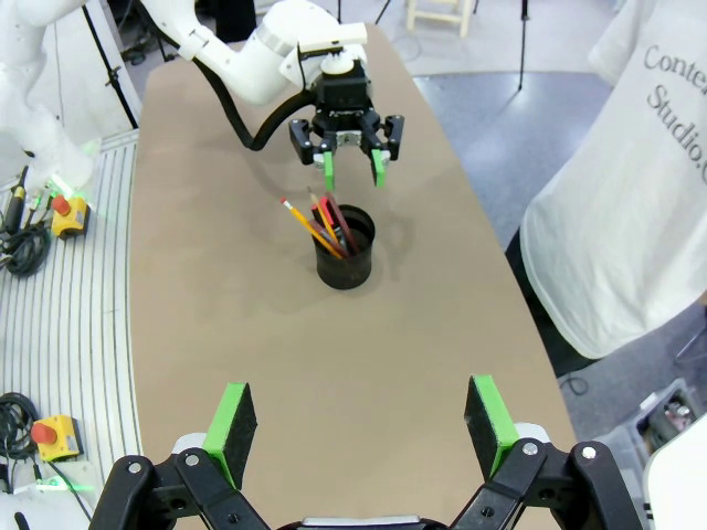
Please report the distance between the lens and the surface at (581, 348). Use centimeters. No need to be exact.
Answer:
65 centimeters.
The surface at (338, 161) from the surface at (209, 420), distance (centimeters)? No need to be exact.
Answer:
48 centimeters.
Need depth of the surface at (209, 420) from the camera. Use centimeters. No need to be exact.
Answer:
50 centimeters.
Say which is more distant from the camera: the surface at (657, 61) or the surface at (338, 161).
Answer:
The surface at (338, 161).
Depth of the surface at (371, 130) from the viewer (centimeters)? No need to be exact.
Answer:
47 centimeters.
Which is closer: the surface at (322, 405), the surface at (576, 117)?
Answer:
The surface at (322, 405).
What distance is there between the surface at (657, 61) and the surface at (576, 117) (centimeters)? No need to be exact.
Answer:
220 centimeters.
